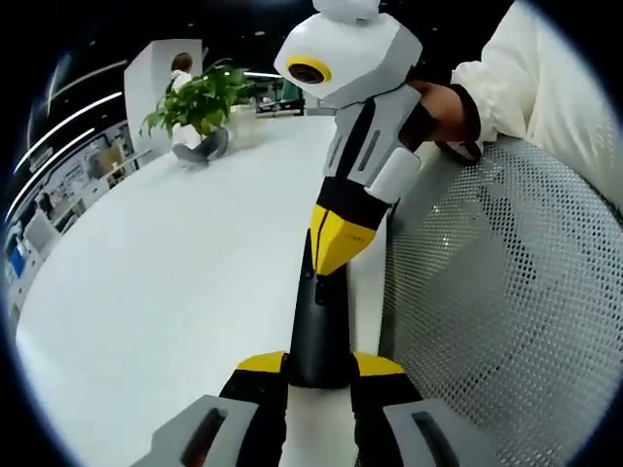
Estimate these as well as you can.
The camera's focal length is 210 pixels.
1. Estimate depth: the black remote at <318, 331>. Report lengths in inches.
It's 4.9 in away.
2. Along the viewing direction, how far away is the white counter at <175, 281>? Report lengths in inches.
6.7 in from the camera.
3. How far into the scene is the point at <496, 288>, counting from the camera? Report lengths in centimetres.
Roughly 9.6 cm.
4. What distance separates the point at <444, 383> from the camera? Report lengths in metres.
I'd estimate 0.098 m.
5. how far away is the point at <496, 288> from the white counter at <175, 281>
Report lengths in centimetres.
That's roughly 27.5 cm.
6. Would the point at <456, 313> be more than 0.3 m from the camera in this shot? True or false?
false
